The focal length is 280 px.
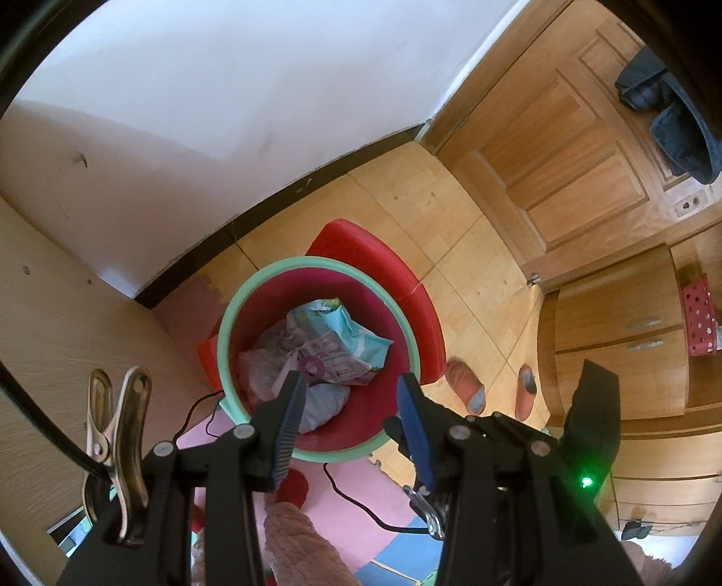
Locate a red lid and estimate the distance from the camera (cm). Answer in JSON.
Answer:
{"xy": [383, 264], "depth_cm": 39.1}

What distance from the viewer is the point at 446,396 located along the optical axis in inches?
35.41

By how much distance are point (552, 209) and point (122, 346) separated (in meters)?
1.375

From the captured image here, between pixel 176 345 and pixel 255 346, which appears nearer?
pixel 255 346

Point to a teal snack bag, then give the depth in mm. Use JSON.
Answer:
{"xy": [345, 327], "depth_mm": 368}

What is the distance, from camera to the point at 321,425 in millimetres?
431

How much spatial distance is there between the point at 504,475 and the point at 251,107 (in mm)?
582

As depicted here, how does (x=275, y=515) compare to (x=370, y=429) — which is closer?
(x=370, y=429)

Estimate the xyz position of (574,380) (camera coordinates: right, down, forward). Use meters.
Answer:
(0.952, 0.320, 0.869)

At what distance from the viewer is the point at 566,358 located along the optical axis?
2.995 feet

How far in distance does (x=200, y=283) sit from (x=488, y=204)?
121.6 centimetres

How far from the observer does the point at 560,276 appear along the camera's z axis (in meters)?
1.017

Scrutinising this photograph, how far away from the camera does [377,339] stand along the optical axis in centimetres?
38.3

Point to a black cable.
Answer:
(357, 504)

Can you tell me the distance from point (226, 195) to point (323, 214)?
0.389 m

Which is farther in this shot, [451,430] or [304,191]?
[304,191]

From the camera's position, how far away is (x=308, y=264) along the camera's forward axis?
32.9 cm

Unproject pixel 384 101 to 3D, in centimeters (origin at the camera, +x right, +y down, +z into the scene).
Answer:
(10.1, -63.2, 68.1)

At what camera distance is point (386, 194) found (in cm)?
101.3

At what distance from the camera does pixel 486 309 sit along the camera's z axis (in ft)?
3.406

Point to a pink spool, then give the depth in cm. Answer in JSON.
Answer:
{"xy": [311, 364], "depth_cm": 44.3}
